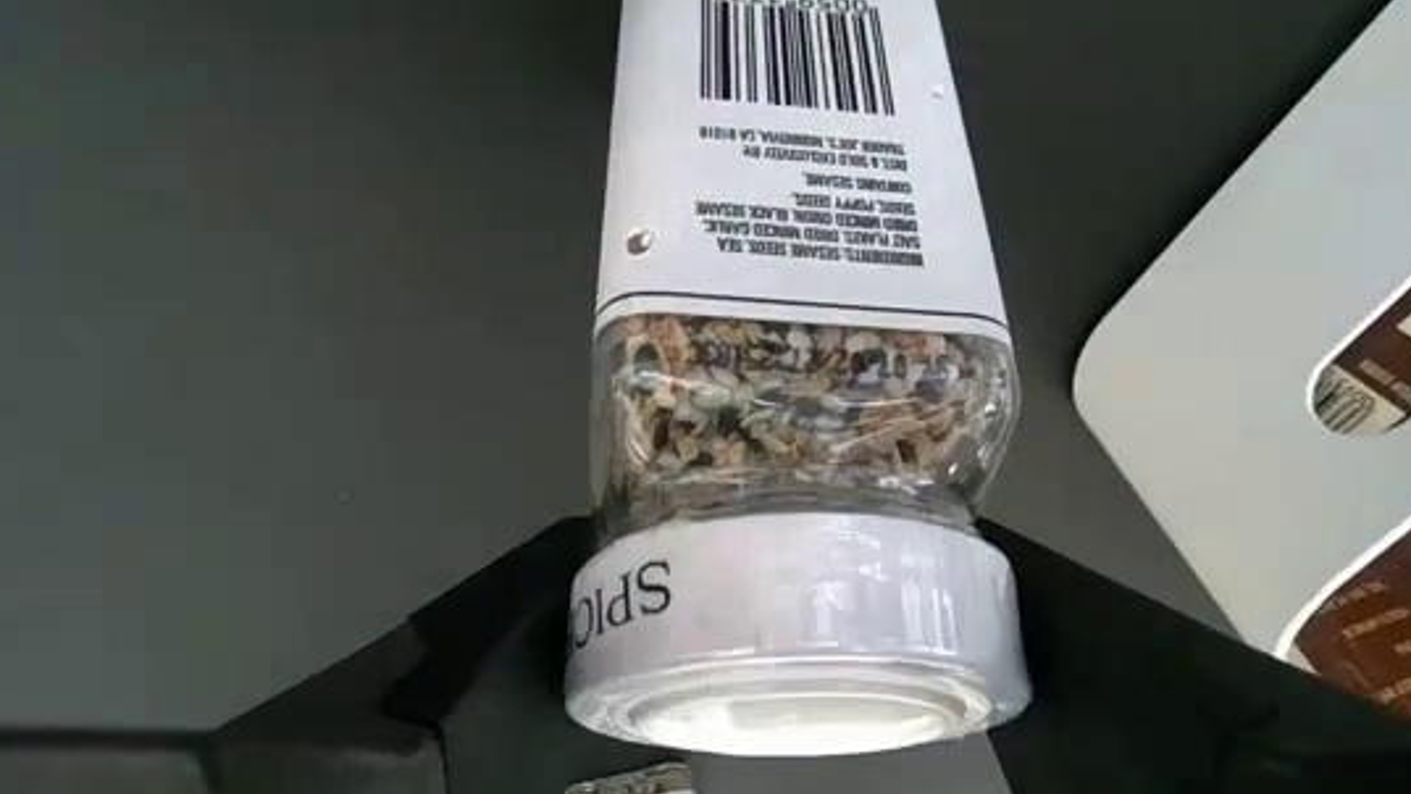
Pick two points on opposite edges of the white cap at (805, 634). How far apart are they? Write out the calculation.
Physical size ≈ 4.2 cm
Edge pixels: (571, 634), (1018, 634)
Apparent size = 1018 - 571 = 447 px
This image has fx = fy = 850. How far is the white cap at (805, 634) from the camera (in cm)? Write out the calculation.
Distance = focal length · physical size / apparent size = 850 · 4.2 / 447 = 8.0 cm
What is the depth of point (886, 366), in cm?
8.3
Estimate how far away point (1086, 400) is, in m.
0.20
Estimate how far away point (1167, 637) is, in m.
0.07
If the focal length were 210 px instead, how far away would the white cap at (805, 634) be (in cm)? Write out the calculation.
Distance = focal length · physical size / apparent size = 210 · 4.2 / 447 = 2.0 cm
